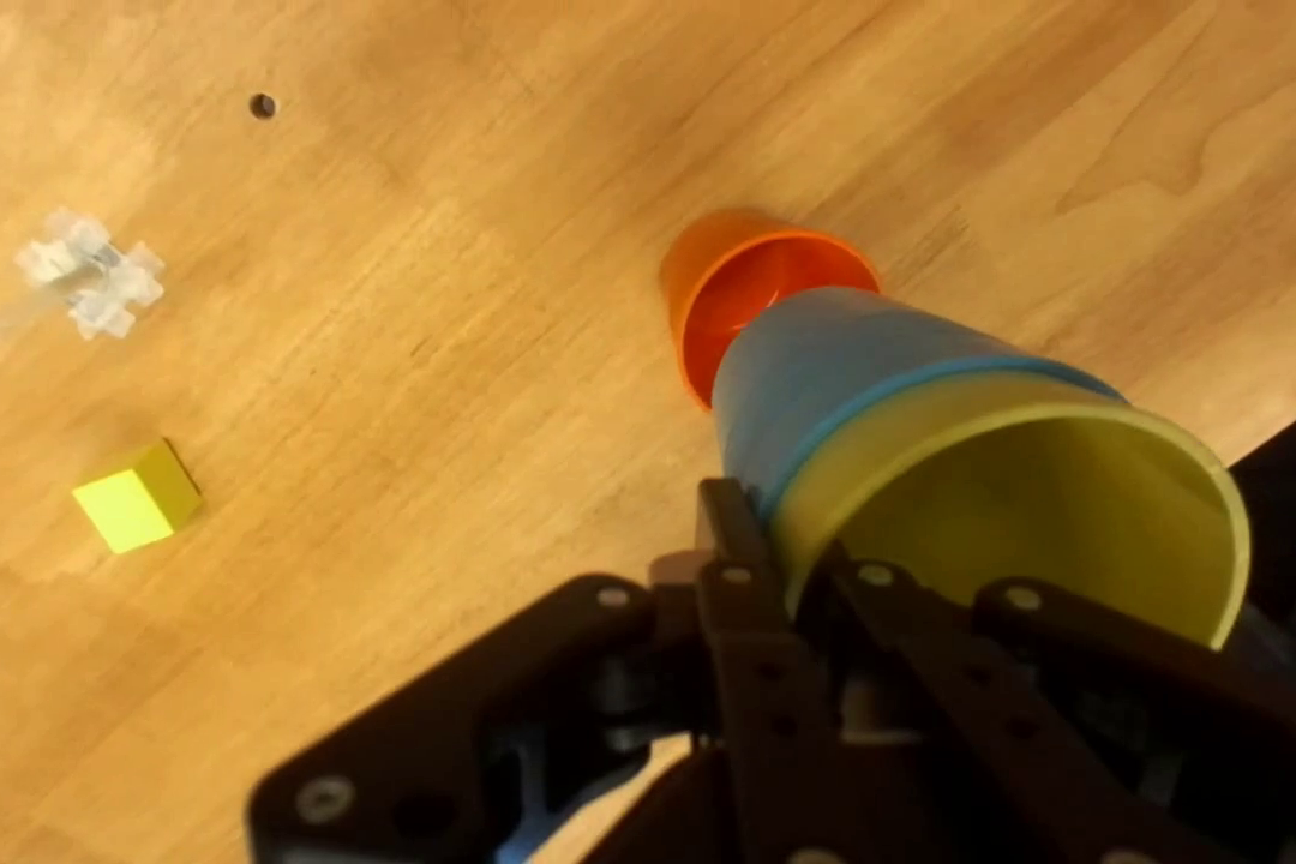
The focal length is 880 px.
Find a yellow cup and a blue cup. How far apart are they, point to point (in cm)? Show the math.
Yellow cup: pixel (1000, 475), depth ≈ 20.1 cm
Blue cup: pixel (840, 346), depth ≈ 17.8 cm
Gap across the image ≈ 5.1 cm
Depth gap = 20.1 - 17.8 = 2.3 cm
Total distance = sqrt(gap across the image^2 + depth gap^2) = sqrt(5.1^2 + 2.3^2) = 5.6 cm
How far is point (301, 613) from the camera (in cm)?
44.0
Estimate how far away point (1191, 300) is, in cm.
41.7
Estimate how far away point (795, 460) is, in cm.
15.6
